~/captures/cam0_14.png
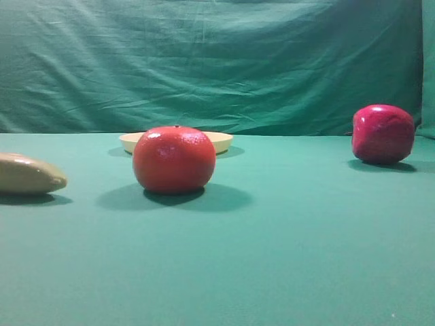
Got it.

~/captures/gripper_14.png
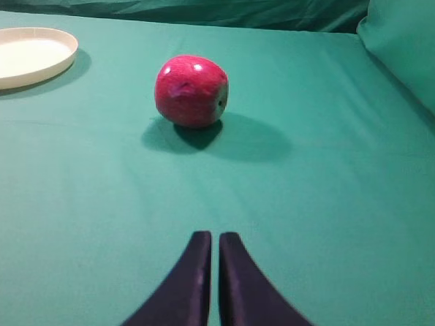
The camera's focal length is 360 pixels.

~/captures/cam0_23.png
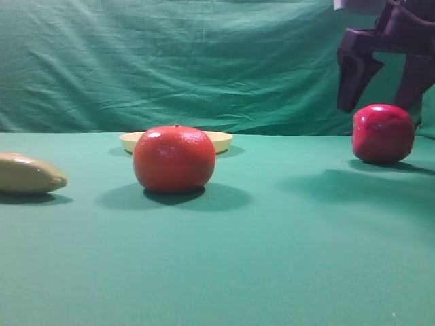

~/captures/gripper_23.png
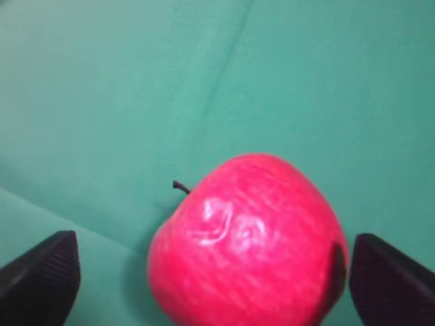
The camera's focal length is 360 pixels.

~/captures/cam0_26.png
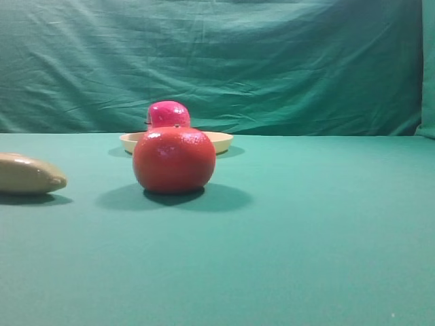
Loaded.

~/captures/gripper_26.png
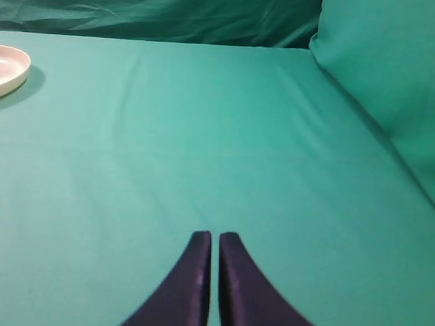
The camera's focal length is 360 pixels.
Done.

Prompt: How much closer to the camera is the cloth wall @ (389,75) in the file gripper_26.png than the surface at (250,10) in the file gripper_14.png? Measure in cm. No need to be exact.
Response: 26

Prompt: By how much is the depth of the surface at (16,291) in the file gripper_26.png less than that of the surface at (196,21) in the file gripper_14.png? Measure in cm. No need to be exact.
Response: 45

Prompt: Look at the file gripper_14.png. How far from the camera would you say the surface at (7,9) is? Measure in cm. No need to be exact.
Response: 73

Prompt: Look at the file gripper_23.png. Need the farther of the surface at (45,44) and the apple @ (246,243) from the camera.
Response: surface at (45,44)

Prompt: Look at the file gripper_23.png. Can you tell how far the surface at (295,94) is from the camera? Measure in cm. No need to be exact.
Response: 20

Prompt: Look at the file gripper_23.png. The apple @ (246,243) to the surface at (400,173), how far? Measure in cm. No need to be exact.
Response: 12

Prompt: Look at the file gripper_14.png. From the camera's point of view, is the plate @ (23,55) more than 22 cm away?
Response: Yes.

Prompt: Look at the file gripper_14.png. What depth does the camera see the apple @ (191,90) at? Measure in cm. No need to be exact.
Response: 36

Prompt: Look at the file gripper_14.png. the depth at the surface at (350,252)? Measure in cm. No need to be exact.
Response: 29

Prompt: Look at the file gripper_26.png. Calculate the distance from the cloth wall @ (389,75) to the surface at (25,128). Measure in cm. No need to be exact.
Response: 43

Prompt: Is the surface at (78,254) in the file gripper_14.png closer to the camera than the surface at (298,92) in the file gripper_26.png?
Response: Yes.

